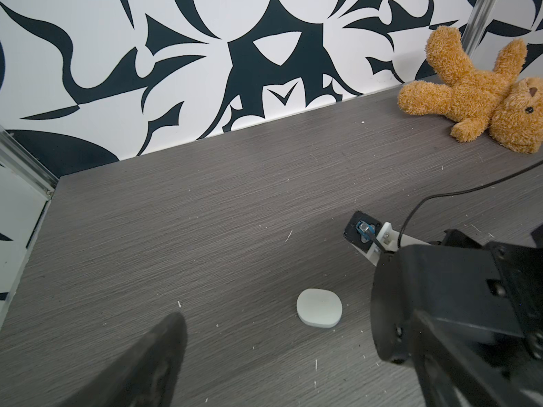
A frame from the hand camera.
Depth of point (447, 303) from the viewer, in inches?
Estimated at 3.9 in.
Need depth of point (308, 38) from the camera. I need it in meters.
Its depth is about 0.546 m.
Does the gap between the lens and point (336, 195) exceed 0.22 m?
yes
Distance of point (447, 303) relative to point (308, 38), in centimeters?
Somewhere around 61.5 cm.
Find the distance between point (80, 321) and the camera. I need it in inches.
14.5 in from the camera.
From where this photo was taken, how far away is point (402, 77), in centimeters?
68.5 cm or so.
